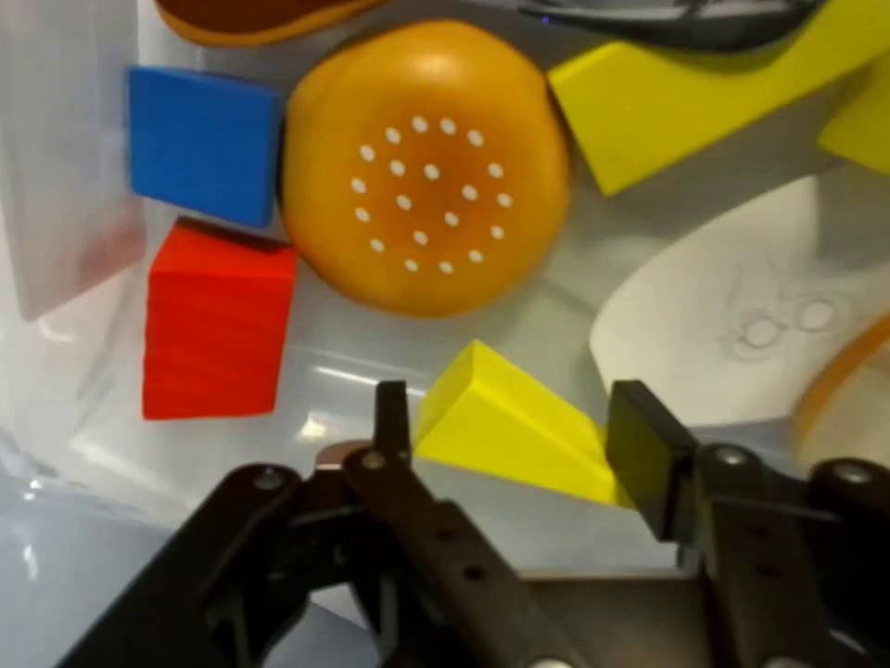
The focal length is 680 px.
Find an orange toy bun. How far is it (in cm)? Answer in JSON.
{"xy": [428, 167], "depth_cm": 15.4}
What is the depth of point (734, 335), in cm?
18.4
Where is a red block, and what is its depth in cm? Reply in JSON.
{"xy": [219, 327], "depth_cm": 17.7}
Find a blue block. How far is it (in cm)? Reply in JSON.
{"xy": [204, 143], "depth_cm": 16.2}
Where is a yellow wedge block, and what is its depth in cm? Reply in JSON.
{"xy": [516, 427], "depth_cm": 16.0}
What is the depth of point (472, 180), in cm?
15.4
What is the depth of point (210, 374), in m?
0.183
